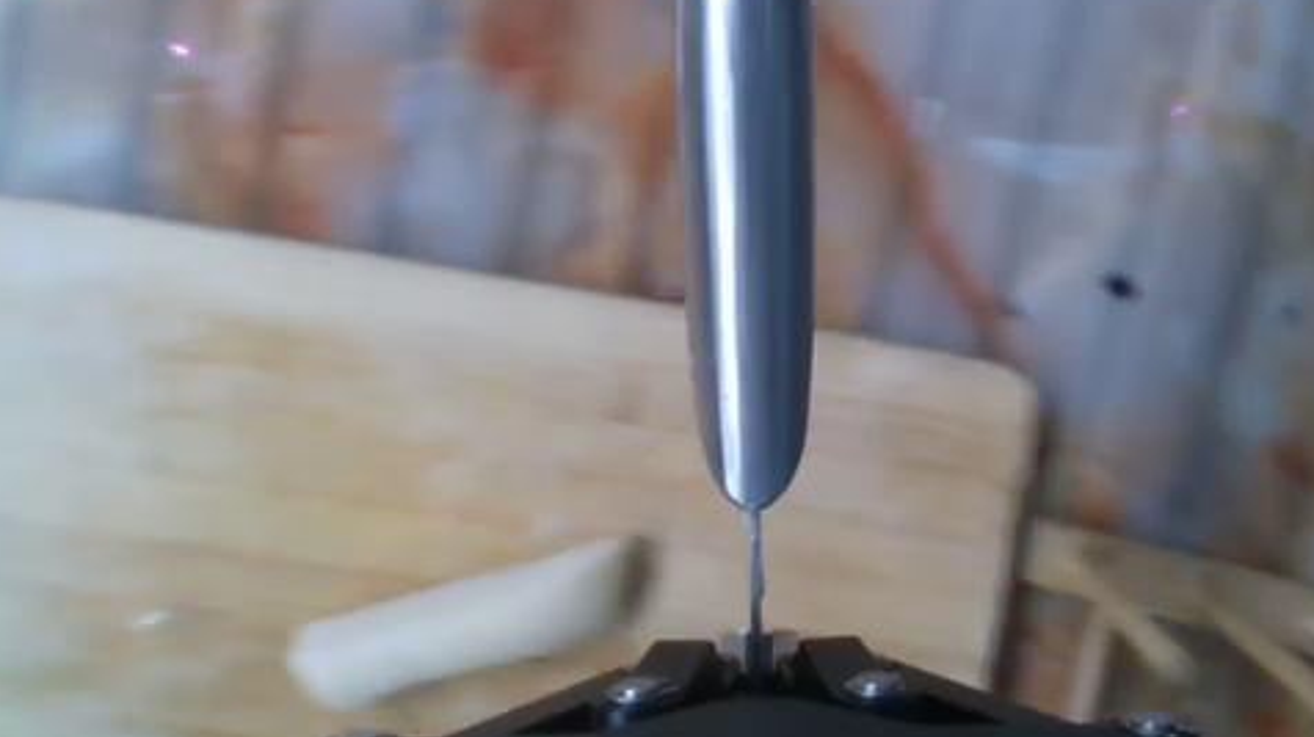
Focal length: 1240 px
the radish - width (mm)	28
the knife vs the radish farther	radish
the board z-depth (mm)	388
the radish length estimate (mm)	114
